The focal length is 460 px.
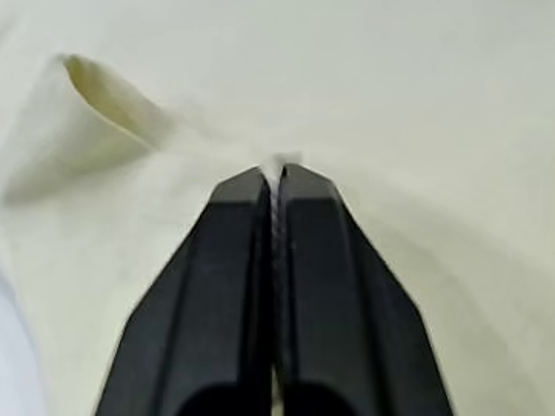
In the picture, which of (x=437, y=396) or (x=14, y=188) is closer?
(x=437, y=396)

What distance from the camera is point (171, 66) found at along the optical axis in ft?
0.583

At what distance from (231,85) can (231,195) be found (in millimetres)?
89

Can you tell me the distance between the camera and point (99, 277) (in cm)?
11.8

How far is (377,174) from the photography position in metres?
0.120

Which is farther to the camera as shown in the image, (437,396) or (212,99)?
(212,99)

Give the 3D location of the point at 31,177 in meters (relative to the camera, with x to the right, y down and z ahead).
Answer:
(-0.069, -0.009, 0.136)

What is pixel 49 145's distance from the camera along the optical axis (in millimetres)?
135

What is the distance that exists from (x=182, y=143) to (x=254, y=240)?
0.248 feet

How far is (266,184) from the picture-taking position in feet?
0.308

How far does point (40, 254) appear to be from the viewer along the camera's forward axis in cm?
12.6

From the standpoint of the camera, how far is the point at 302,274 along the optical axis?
68 mm

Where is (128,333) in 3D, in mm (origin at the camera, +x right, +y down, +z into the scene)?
(-20, 17, 66)

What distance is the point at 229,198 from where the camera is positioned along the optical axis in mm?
81

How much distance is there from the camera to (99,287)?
117 mm

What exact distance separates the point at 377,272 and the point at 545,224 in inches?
2.17

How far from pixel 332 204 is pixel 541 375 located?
0.050 m

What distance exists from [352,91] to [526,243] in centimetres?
7.1

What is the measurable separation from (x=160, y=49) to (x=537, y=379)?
17.0cm

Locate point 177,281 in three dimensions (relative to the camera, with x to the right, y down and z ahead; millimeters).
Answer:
(-14, 10, 68)
